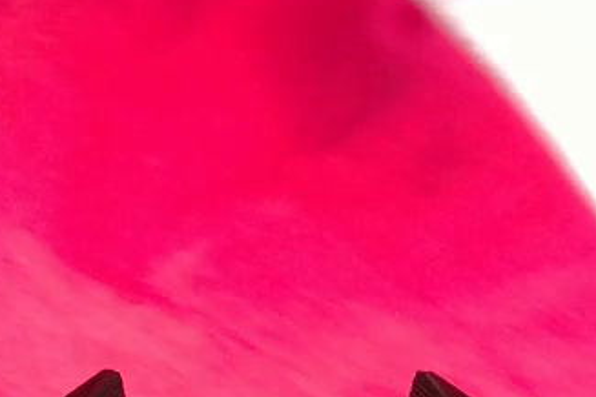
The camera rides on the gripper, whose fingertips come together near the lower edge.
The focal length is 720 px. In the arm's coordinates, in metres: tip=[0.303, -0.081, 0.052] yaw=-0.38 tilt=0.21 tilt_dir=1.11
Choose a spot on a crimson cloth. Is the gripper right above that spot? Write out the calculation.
Crimson cloth: at (46, 122)
Going straight down, the gripper lands at: (263, 290)
Gap right in the picture: about -0.044 m
Gap up in the picture: about 0.044 m
Picture right, in the arm's axes = (cos(yaw), sin(yaw)) = (cos(-0.38), sin(-0.38)) = (0.929, -0.371)
Picture up, in the arm's axes = (-sin(yaw), cos(yaw)) = (0.371, 0.929)
Move = gap right * picture right + gap up * picture up = -0.044 * (0.929, -0.371) + 0.044 * (0.371, 0.929) = (-0.025, 0.057) m
New position = tip + move = (0.303, -0.081) + (-0.025, 0.057) = (0.278, -0.024) m
Length of the move = sqrt((-0.025)^2 + 0.057^2) = 0.062 m
Lined up (within 0.02 m)? 0.062 >= 0.02, so no
